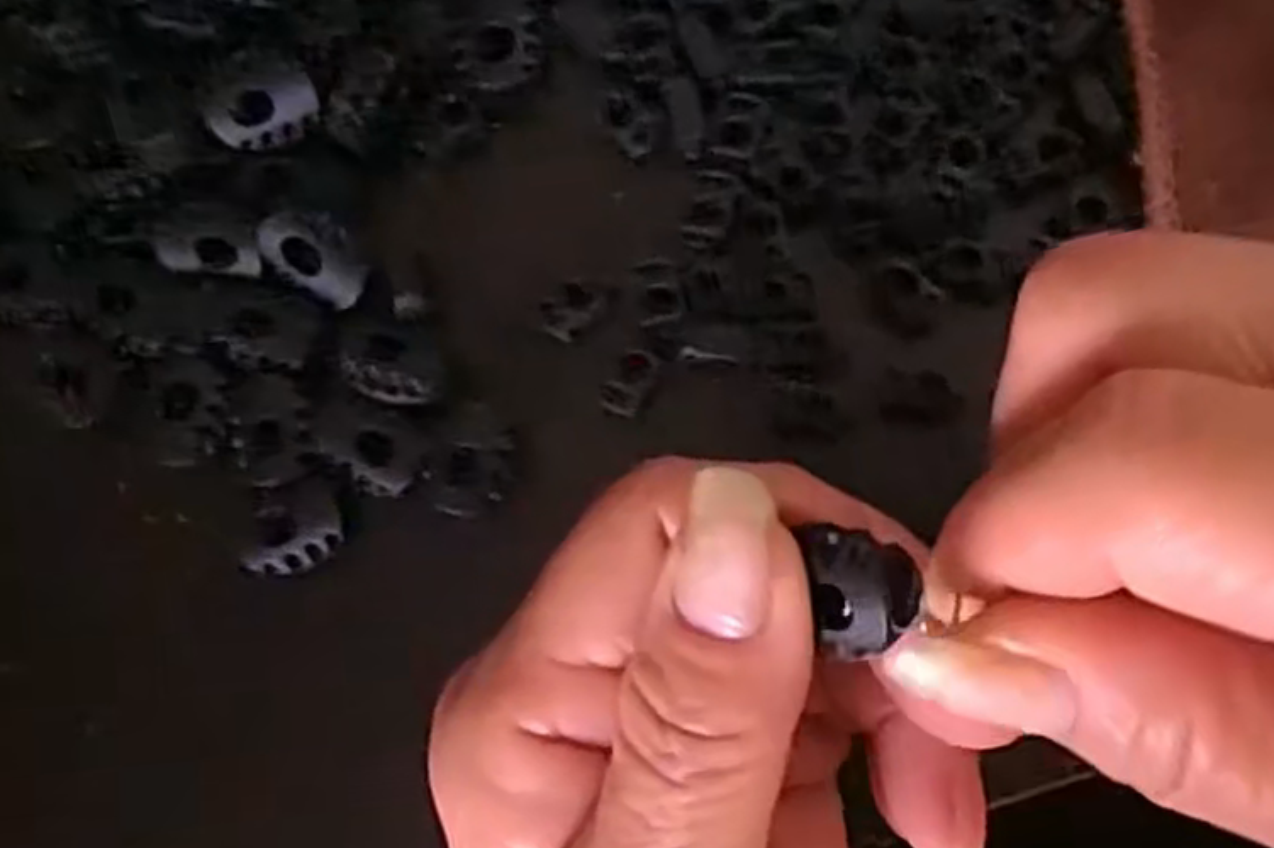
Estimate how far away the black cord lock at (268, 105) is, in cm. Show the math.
Edge pixels: (206, 126), (318, 95)
Actual size ≈ 2.2 cm
Apparent size = sqrt((318 - 206)^2 + (126 - 95)^2) = 116 px
Focal length ≈ 1180 px
Depth = focal length * actual size / apparent size = 1180 * 2.2 / 116 = 22.4 cm
